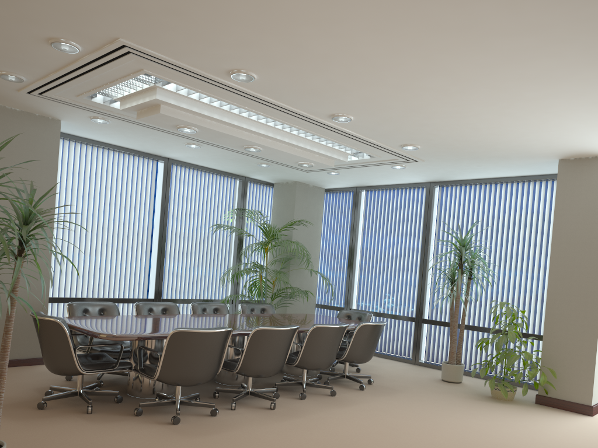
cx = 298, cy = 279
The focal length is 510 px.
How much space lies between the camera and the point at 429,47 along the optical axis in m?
3.56

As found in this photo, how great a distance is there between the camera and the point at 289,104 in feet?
16.6

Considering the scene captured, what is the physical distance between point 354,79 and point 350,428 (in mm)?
3091

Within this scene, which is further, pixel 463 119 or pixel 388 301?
pixel 388 301

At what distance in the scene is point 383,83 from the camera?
14.1ft

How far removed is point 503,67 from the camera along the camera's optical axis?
12.5 feet

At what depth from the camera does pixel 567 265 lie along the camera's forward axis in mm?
6227

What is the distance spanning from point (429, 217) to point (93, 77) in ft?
18.3

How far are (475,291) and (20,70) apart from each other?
6.62 m

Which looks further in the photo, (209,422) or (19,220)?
(209,422)

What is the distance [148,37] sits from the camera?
12.3ft

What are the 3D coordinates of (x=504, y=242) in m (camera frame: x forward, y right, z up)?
(7.73, 3.08, 0.54)

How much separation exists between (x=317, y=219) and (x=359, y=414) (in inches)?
208

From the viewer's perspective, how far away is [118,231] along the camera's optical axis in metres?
7.86

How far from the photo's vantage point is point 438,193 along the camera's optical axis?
337 inches

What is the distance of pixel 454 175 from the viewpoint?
7.79 m

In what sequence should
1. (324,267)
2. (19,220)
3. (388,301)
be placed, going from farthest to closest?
(324,267) → (388,301) → (19,220)

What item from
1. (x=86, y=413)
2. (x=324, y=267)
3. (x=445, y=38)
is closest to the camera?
(x=445, y=38)

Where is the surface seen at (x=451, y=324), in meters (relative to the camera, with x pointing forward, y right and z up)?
(7.44, 2.21, -0.66)

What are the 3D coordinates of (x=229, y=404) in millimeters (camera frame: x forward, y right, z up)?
(5275, -709, -1290)

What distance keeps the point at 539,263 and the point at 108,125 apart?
6.17m

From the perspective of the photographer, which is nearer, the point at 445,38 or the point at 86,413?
the point at 445,38

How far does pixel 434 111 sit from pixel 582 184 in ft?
8.18
